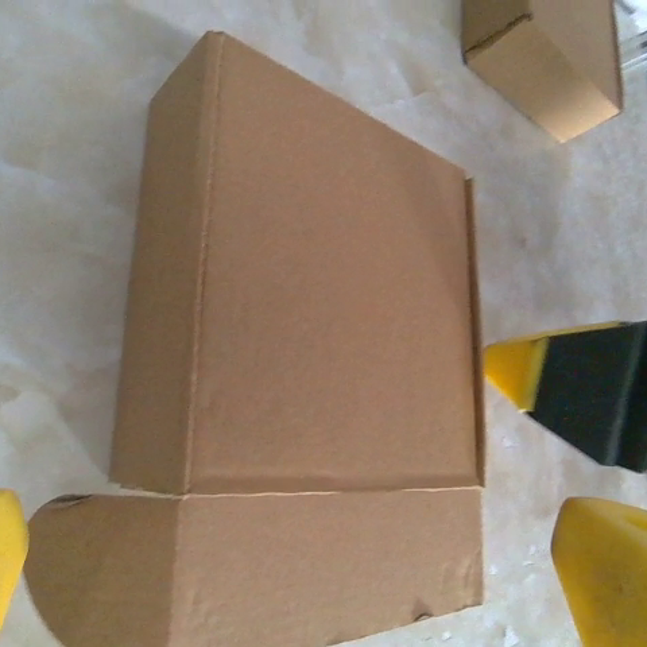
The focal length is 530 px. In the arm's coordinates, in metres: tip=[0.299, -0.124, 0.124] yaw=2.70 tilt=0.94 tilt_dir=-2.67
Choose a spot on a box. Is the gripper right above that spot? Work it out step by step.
Box: pixel (307, 283)
Where the gripper would land: (84, 490)
Offset right in the image ≈ 0.054 m
Offset up in the image ≈ 0.070 m
Image right, in the arm's axes = (cos(yaw), sin(yaw)) = (cos(2.70), sin(2.70)) = (-0.904, 0.427)
Image up, in the arm's axes = (-sin(yaw), cos(yaw)) = (-0.427, -0.904)
Move = offset right · image right + offset up · image up = 0.054 · (-0.904, 0.427) + 0.070 · (-0.427, -0.904) = (-0.079, -0.040) m
Goal = tip + move = (0.299, -0.124) + (-0.079, -0.040) = (0.220, -0.164) m
Length of the move = √((-0.079)² + (-0.040)²) = 0.089 m
Lined up (within 0.02 m)? 0.089 ≥ 0.02, so no
